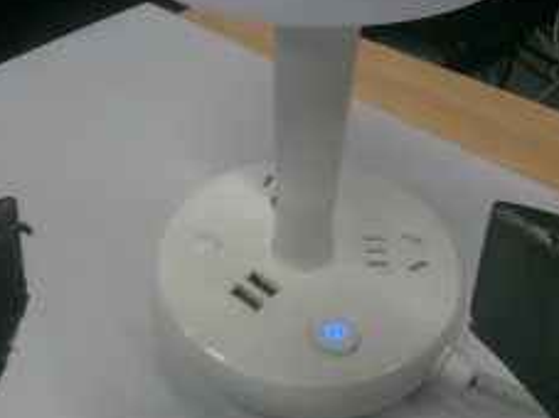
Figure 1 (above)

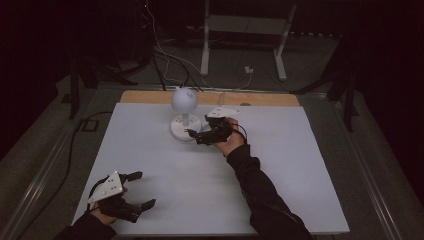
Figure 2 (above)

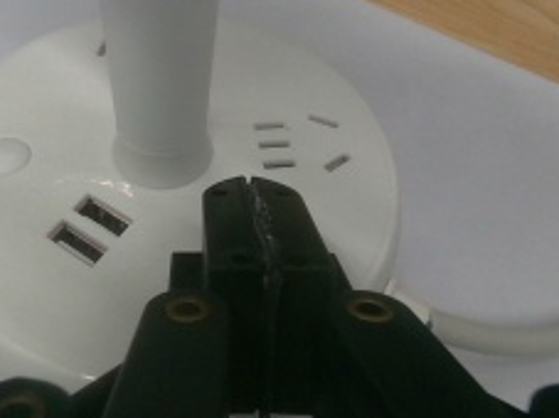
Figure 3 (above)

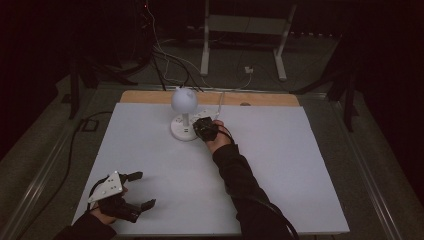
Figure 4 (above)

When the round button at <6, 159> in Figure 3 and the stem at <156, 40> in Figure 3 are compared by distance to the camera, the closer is the stem.
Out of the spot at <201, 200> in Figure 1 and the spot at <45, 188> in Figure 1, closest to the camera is the spot at <201, 200> in Figure 1.
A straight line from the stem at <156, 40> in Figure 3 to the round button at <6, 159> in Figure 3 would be 6.6 centimetres long.
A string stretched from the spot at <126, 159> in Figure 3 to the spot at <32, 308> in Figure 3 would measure 3.9 centimetres.
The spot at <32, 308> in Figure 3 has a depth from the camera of 10.1 centimetres.
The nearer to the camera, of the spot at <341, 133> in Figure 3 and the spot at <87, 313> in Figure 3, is the spot at <87, 313> in Figure 3.
